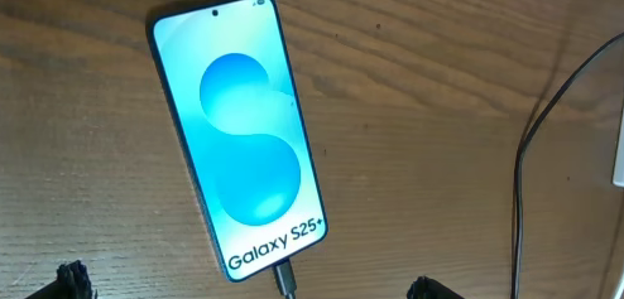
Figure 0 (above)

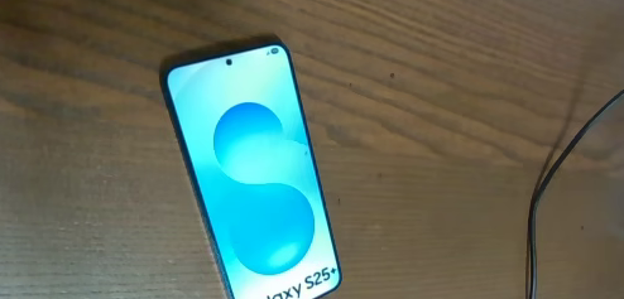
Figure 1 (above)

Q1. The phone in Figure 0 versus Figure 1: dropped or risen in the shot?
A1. Risen

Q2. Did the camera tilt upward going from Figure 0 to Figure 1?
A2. Yes

